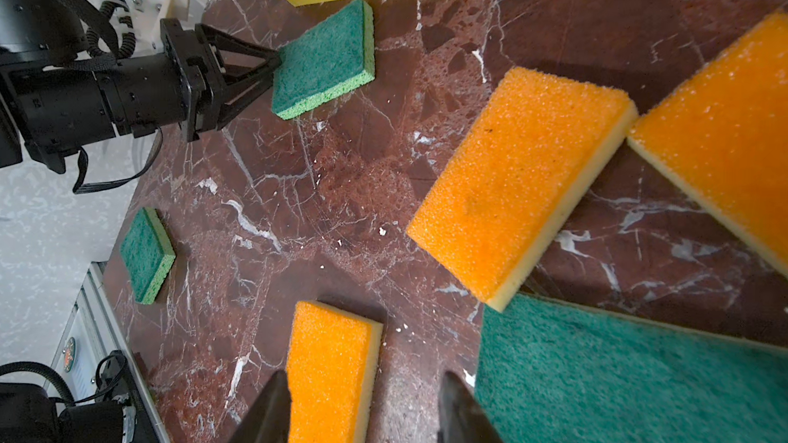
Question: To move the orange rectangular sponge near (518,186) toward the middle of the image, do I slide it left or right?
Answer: left

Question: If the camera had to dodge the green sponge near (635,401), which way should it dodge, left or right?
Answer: left

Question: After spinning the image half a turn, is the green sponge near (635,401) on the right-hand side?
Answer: no

